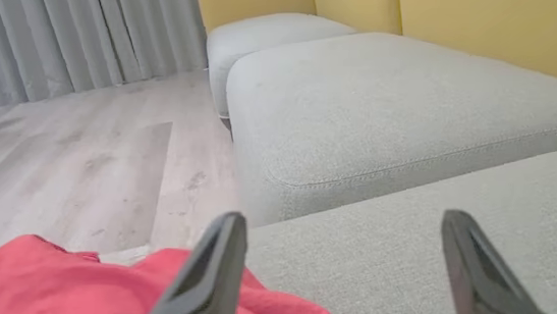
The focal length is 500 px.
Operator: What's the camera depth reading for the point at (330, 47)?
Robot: 135 cm
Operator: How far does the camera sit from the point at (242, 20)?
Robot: 276 cm
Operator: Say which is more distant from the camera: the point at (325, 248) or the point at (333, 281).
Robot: The point at (325, 248)
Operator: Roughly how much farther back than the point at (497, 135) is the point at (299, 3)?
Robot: 210 cm
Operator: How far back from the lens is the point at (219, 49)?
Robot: 193 cm
